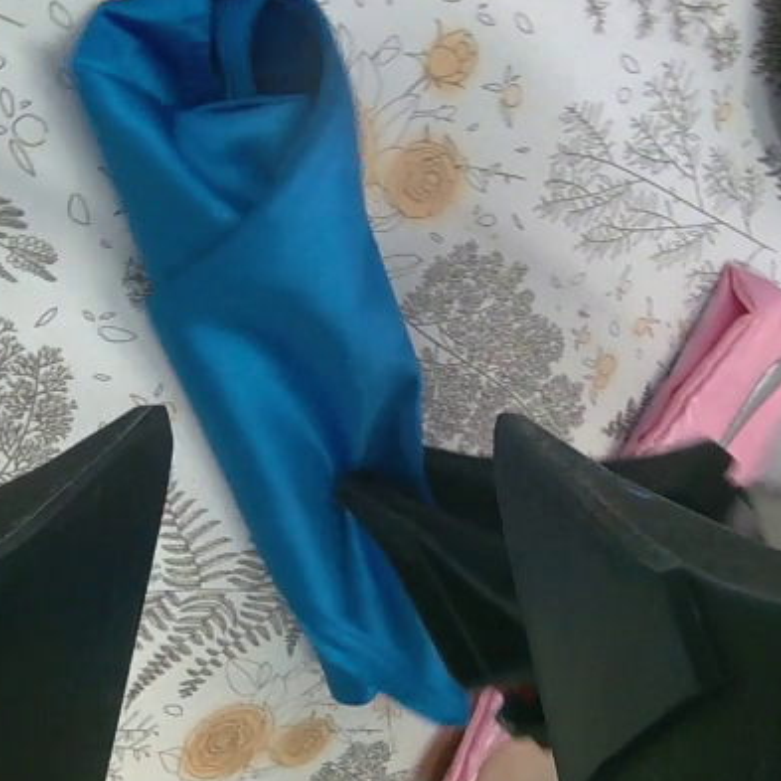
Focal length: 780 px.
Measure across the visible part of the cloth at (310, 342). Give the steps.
True size ~ 7.0 cm
Edge pixels: (183, 384), (400, 314)
Size in the image = sqrt((400 - 183)**2 + (384 - 314)**2) = 228 px
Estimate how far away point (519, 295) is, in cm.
30.5
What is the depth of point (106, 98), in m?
0.186
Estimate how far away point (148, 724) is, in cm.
29.3
